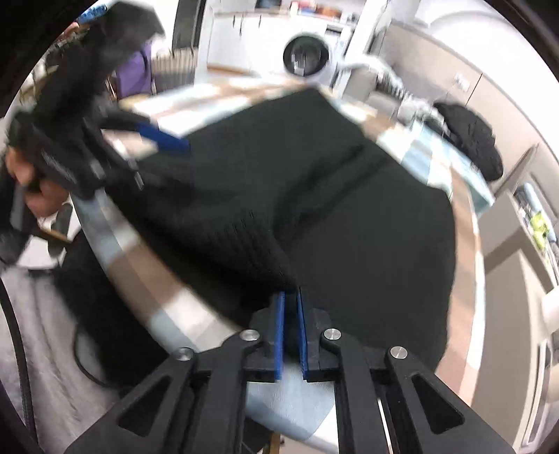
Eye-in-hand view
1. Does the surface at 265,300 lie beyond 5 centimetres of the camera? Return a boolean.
True
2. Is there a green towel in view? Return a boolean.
False
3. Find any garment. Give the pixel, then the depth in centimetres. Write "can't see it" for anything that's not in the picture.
265,244, 11.9 centimetres
